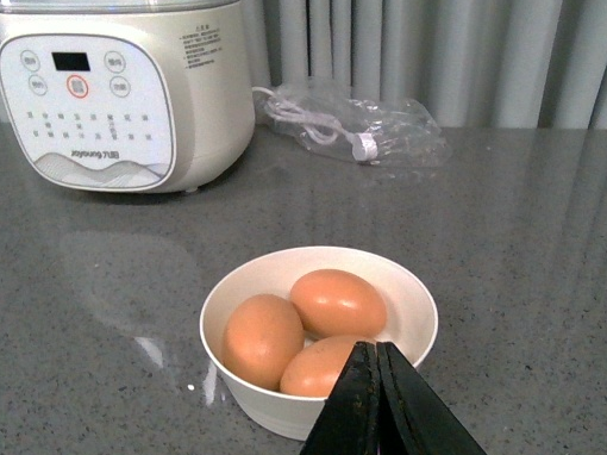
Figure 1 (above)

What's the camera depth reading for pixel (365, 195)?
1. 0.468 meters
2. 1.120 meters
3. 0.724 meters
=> 1. 0.468 meters
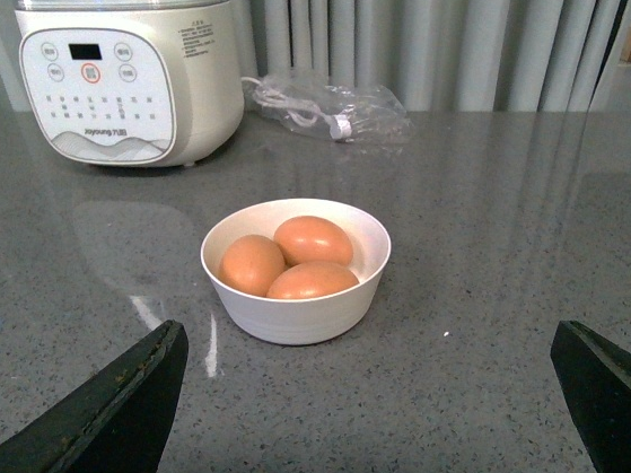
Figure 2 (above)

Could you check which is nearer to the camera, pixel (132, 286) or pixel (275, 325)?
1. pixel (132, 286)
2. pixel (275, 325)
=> 2. pixel (275, 325)
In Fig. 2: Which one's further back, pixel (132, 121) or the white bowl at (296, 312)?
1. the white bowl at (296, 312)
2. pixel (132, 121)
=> 2. pixel (132, 121)
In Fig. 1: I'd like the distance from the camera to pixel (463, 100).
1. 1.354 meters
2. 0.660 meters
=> 2. 0.660 meters
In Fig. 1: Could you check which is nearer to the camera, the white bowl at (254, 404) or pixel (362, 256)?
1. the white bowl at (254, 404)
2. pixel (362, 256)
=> 1. the white bowl at (254, 404)
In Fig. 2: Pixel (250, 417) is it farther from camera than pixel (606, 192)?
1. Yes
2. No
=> 2. No
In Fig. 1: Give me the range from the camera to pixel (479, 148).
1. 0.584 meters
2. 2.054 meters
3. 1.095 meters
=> 1. 0.584 meters
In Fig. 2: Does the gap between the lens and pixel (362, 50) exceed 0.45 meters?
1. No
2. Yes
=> 2. Yes
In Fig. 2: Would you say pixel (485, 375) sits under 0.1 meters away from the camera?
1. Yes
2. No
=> 2. No
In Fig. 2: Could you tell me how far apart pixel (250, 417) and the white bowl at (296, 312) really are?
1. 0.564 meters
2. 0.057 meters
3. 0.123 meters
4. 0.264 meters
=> 2. 0.057 meters
